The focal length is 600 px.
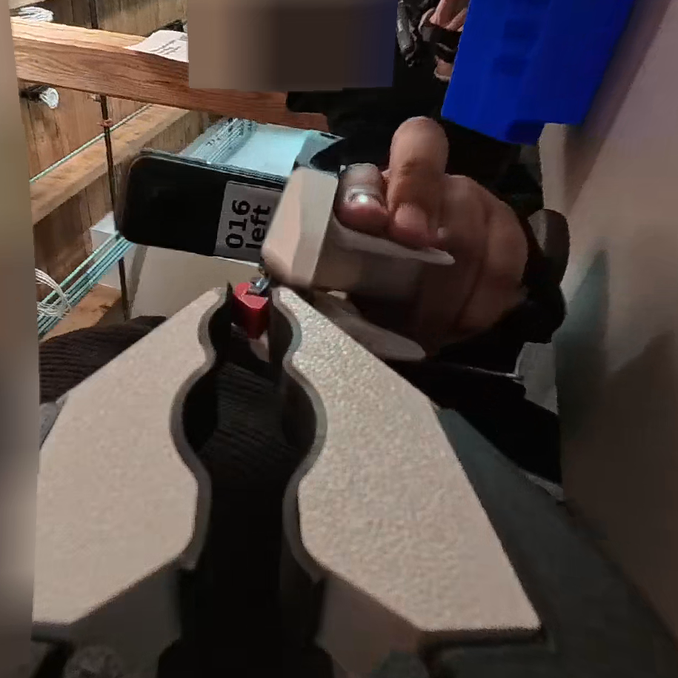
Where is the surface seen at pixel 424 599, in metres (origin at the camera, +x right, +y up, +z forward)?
(0.009, -0.029, 0.068)

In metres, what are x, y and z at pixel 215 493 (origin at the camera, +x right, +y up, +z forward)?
(-0.059, -0.073, 0.272)

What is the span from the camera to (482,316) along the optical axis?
0.27 metres

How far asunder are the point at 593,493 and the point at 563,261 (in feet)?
0.35

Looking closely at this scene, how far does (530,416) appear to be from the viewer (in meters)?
0.37

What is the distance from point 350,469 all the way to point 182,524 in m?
0.02

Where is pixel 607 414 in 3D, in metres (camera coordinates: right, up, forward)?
(0.112, -0.034, 0.277)

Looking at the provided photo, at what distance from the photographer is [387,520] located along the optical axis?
7.7 centimetres

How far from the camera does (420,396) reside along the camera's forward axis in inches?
3.93

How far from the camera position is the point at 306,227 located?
168mm

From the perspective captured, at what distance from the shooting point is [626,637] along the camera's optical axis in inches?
2.68

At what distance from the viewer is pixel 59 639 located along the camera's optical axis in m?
0.06

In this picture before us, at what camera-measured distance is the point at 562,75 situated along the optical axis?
46.4cm

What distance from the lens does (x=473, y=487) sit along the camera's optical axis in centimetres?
8.4
